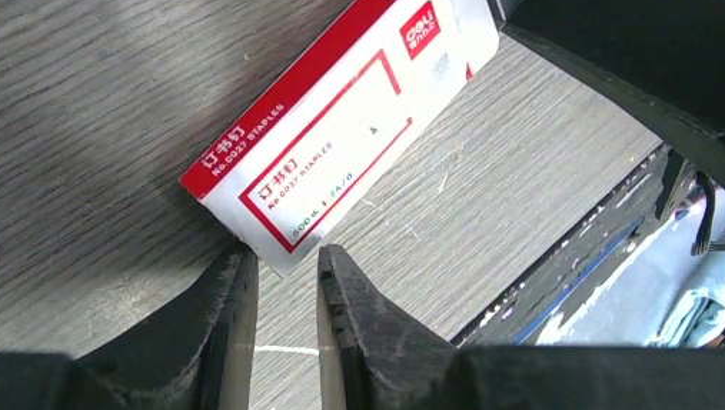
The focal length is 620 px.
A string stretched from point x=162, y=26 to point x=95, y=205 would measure 0.04 metres.
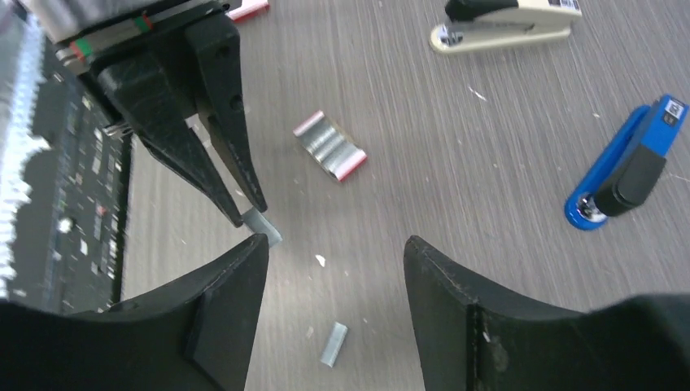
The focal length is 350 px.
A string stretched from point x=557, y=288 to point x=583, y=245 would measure 0.05 metres.
